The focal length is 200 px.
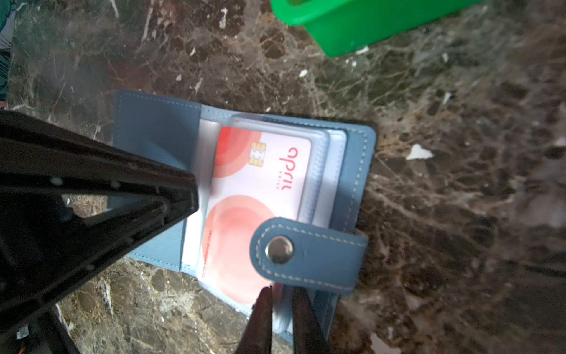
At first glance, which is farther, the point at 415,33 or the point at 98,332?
the point at 98,332

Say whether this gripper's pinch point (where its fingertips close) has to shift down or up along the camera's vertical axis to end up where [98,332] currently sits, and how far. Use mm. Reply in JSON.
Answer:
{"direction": "down", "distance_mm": 86}

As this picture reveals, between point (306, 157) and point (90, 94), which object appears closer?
point (306, 157)

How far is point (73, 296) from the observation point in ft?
0.71

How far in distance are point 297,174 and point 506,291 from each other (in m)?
0.09

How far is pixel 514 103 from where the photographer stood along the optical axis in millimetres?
71

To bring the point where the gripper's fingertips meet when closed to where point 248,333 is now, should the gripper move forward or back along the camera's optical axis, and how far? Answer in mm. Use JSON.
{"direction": "back", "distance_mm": 30}

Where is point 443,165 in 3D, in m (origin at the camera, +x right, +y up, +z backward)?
(0.065, 0.006, -0.079)

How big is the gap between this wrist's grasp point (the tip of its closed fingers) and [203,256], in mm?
46

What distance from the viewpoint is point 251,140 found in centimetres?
9.9

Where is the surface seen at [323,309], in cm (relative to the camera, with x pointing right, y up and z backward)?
(2.1, -5.7, -9.5)

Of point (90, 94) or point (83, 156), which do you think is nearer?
point (83, 156)

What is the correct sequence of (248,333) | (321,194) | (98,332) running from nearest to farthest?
(248,333), (321,194), (98,332)

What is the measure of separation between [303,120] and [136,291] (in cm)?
18.6

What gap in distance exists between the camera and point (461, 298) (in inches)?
2.97

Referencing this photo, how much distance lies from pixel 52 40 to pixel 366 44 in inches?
15.72

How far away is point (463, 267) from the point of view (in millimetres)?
75

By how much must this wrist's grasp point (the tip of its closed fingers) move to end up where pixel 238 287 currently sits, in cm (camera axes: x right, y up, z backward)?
(-2.1, 0.1, -0.5)

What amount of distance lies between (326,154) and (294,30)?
0.07 m

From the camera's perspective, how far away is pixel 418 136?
0.08 meters

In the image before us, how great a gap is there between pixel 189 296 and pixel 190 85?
0.14 metres

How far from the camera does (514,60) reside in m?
0.07

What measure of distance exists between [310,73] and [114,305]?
0.795ft

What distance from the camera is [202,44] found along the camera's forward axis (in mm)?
139

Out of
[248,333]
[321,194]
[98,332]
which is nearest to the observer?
[248,333]

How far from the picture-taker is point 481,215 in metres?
0.07

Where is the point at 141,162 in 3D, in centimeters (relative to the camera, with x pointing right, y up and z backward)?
(-5.8, 0.8, -8.3)
